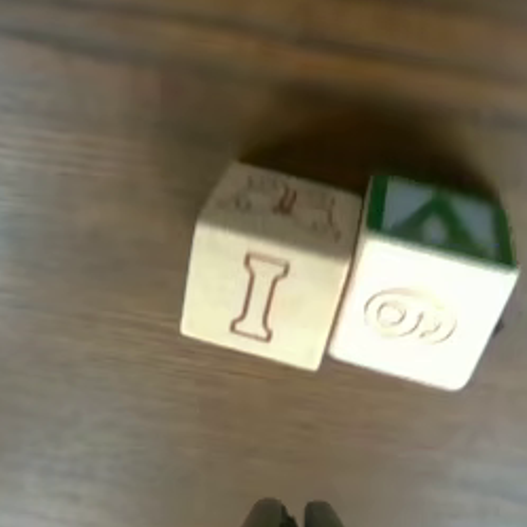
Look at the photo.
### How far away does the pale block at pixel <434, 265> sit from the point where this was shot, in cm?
Around 12.7 cm.

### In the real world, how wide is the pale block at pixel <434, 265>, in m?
Around 0.029 m.

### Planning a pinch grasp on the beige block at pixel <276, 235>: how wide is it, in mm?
Around 30 mm.

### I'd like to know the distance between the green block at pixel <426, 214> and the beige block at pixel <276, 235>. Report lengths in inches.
Around 1.2 in.

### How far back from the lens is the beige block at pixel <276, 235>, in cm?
Around 13.2 cm.

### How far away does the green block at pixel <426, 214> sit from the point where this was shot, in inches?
Around 5.4 in.

